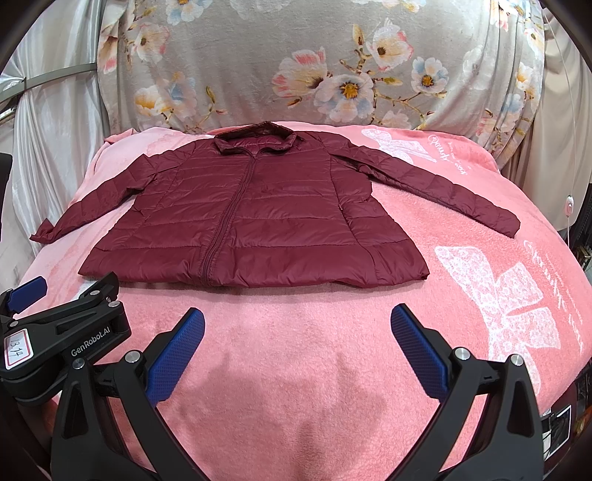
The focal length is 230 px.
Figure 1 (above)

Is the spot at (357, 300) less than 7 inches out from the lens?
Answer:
No
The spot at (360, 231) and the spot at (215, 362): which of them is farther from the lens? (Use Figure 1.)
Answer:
The spot at (360, 231)
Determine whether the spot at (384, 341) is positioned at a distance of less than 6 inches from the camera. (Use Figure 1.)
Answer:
No
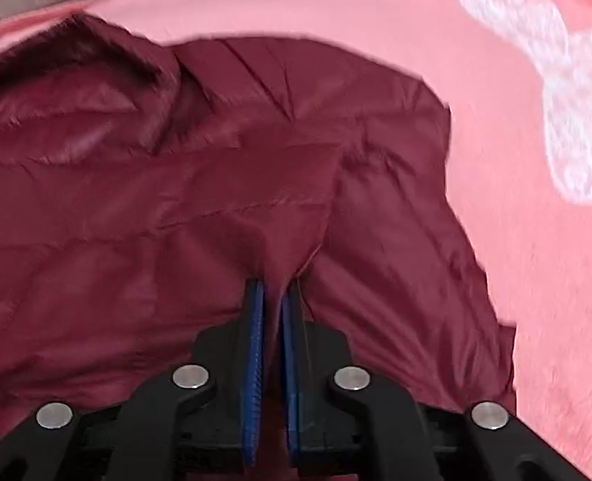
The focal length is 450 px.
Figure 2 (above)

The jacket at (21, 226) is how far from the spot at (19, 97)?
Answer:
6.1 inches
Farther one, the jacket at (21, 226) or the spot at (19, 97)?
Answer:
The spot at (19, 97)
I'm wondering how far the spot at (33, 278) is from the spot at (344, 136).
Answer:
6.4 inches
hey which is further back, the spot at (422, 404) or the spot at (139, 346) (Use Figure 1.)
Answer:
The spot at (139, 346)
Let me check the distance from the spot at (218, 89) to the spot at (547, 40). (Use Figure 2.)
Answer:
11.5 inches
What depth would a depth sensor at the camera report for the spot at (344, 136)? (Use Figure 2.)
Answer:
8.4 inches
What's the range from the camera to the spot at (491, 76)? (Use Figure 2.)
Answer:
11.3 inches
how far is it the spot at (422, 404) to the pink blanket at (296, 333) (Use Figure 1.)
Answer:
5.8 inches
